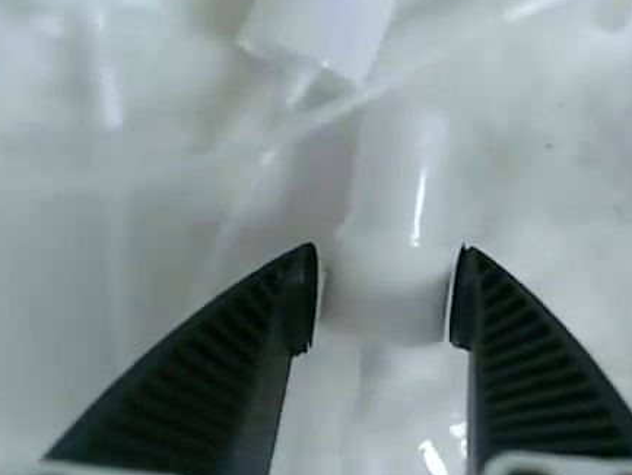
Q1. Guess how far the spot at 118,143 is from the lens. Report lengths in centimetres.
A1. 13.4 centimetres.

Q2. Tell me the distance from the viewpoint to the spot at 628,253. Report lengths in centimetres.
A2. 13.2 centimetres.

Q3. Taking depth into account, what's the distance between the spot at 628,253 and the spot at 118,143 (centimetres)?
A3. 10.6 centimetres.

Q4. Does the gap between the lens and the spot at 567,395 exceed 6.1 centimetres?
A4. Yep.

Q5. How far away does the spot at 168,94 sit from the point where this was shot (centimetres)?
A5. 13.3 centimetres.

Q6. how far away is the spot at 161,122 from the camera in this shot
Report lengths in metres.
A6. 0.134 metres.

